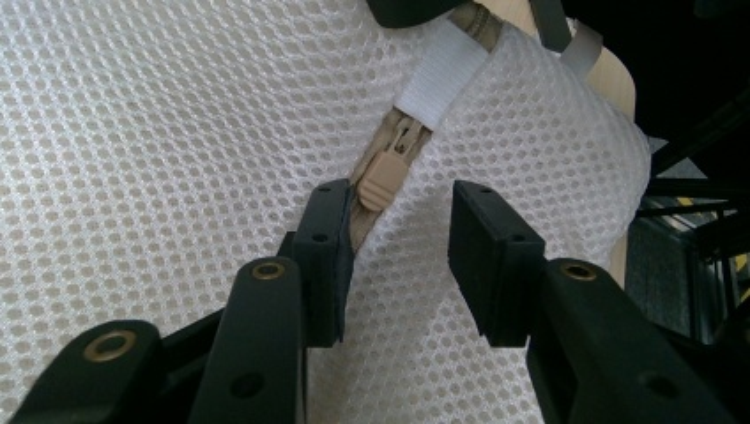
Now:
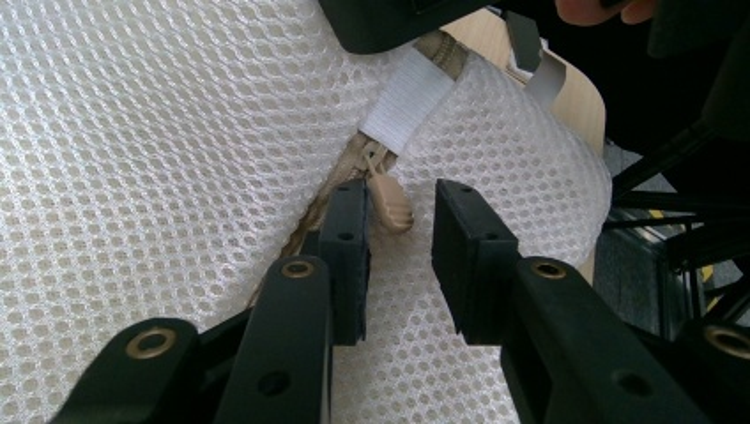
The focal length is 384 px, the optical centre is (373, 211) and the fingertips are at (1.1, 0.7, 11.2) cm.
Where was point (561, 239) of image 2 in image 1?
[599, 212]
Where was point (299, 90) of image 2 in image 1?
[336, 67]
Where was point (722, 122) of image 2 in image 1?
out of view
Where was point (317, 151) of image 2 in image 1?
[353, 127]
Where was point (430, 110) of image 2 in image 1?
[465, 83]
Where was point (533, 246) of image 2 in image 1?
[570, 220]
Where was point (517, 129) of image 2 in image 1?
[553, 101]
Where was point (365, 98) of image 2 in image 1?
[400, 73]
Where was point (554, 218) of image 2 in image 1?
[592, 191]
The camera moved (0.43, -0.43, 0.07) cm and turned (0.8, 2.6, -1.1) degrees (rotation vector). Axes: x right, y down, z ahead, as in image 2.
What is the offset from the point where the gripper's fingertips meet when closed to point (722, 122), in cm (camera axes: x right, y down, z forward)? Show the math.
Match in image 1: out of view, so can't triangulate
Depth by eye ≈ 12.5 cm
Right of the camera = (x - centre x) × depth / focal length = (722 - 373) × 12.5 / 384 = 11.4 cm
Down from the camera = (y - centre y) × depth / focal length = (122 - 211) × 12.5 / 384 = -2.9 cm
Offset = (right, down, depth) - fingertips = (11.4, -2.9, 12.5) - (1.1, 0.7, 11.2) = (10.3, -3.6, 1.3) cm
Between the fingers? no
